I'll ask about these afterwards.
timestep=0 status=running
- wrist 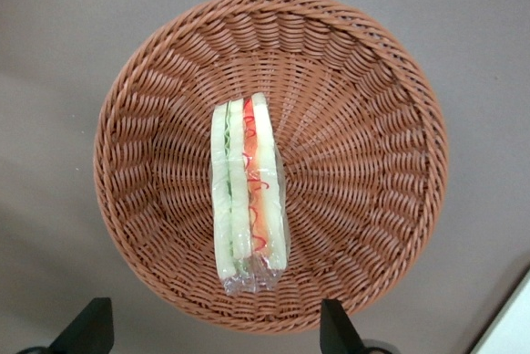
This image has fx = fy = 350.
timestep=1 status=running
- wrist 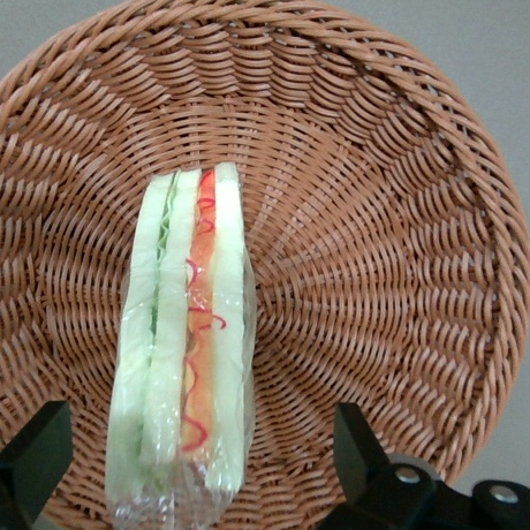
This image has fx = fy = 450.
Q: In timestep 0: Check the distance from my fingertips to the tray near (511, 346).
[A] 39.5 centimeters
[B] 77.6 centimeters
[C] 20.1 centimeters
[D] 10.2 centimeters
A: A
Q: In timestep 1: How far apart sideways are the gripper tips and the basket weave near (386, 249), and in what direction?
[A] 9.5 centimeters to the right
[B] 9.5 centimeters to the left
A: A
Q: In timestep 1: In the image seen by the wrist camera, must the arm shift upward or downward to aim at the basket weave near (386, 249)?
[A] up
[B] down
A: A
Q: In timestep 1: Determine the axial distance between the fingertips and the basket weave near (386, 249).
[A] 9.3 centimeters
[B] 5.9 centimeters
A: A
